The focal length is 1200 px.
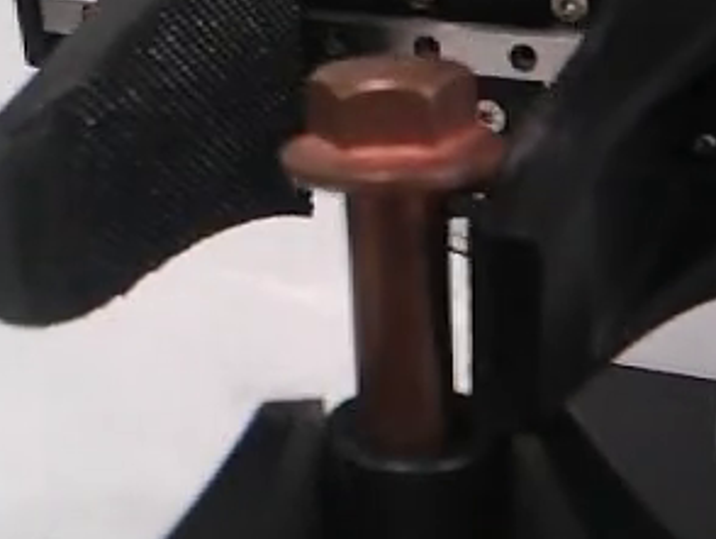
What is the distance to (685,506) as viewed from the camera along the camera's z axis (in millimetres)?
600

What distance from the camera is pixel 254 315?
0.726 metres

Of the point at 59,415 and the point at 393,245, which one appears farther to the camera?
the point at 59,415

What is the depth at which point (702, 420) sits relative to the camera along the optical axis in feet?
2.243

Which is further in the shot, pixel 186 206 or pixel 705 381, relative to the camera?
pixel 705 381

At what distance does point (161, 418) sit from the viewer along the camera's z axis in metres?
0.615

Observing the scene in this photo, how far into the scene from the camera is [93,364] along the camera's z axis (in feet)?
2.144

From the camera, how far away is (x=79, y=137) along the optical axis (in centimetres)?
12.8

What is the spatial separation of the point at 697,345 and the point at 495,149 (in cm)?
66.5

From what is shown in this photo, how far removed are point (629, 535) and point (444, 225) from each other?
0.093ft

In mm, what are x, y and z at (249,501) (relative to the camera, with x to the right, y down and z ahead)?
(-8, 18, 95)

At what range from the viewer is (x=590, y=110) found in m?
0.113

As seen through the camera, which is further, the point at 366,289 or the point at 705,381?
the point at 705,381

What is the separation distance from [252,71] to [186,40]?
0.045ft

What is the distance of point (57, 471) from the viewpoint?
56.6 cm

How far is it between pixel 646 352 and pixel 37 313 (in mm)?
651

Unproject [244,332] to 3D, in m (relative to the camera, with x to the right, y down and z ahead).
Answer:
(-0.066, 0.036, 0.706)

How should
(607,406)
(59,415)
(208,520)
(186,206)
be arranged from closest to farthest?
(208,520), (186,206), (59,415), (607,406)

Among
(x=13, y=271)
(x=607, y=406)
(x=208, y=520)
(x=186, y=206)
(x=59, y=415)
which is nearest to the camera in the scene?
(x=208, y=520)

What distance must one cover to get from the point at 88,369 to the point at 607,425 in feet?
0.926

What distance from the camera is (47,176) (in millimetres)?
125

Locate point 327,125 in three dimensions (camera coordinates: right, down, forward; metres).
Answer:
(-0.003, -0.012, 0.098)

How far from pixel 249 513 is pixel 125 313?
24.79 inches
